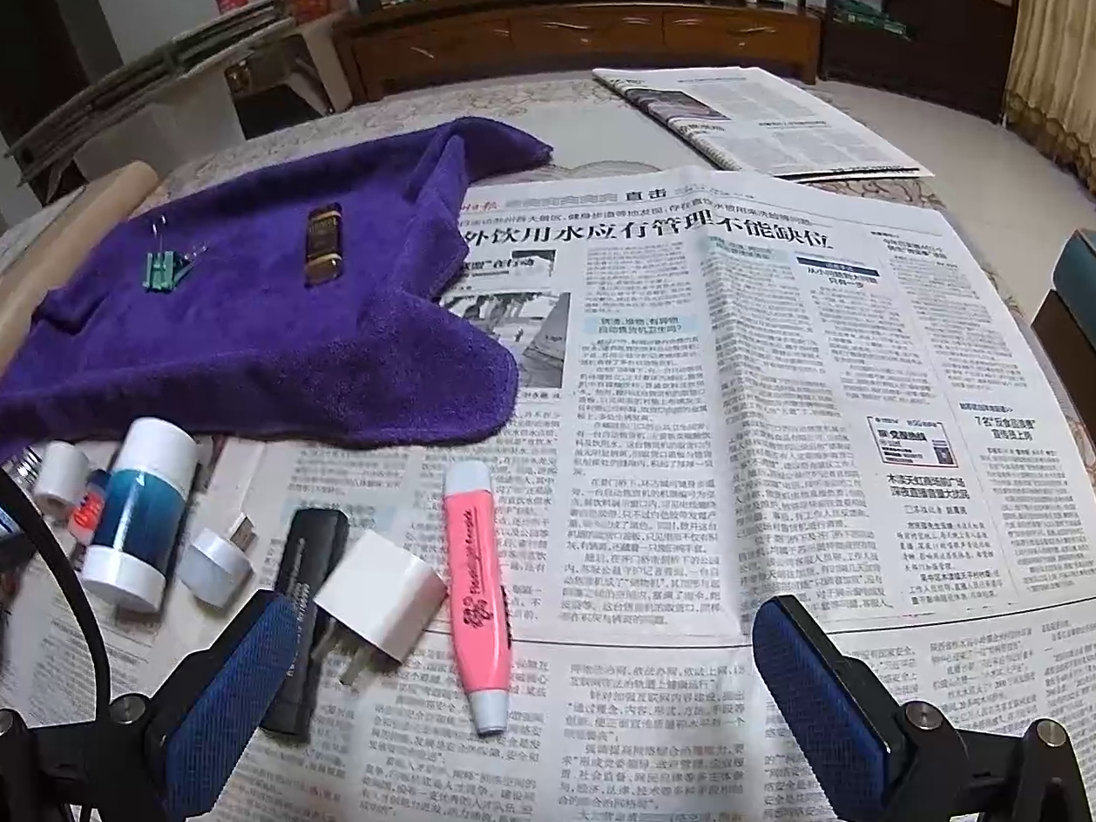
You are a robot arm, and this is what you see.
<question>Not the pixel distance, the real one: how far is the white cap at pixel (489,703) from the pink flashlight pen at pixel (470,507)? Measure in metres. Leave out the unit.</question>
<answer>0.062</answer>
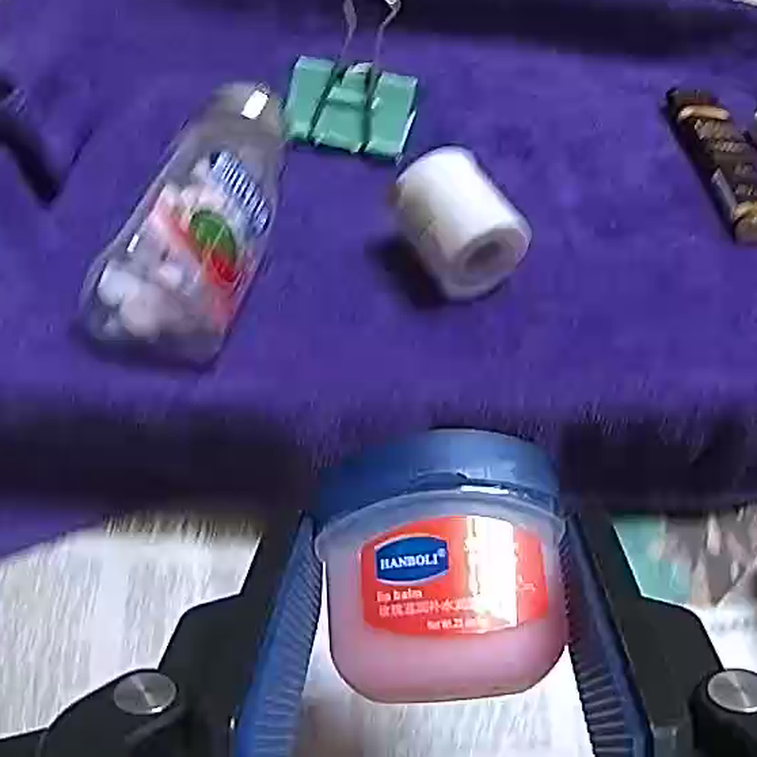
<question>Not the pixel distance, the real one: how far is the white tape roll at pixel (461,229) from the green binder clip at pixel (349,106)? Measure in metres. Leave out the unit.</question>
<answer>0.075</answer>
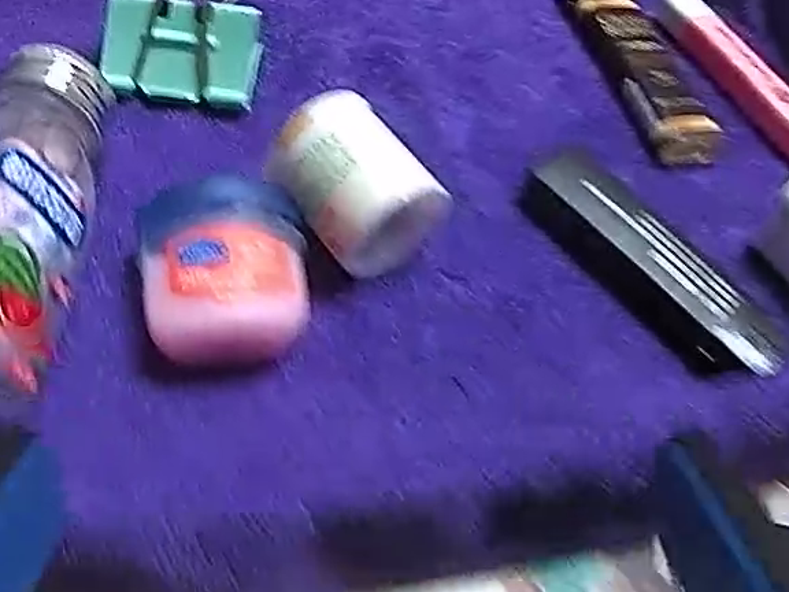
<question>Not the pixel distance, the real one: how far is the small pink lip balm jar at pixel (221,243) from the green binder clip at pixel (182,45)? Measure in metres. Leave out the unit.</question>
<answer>0.070</answer>
